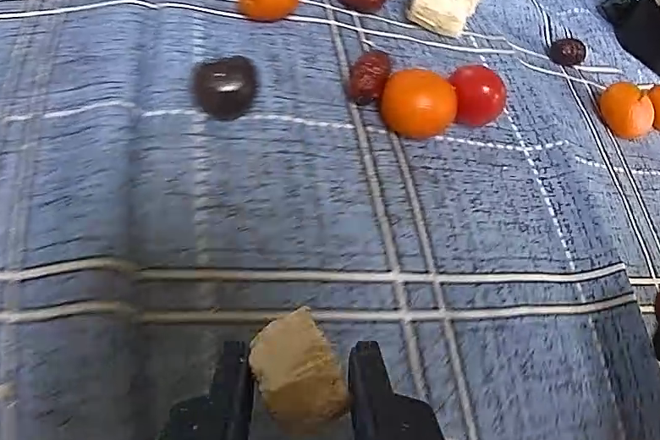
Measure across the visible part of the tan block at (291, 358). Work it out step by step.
Physical size ≈ 2.5 cm
Edges: (276, 318), (317, 424)
Size in pixels = √((317 - 276)² + (424 - 318)²) = 114 px
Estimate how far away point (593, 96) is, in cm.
28.8
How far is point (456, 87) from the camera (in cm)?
22.4
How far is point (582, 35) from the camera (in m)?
0.324
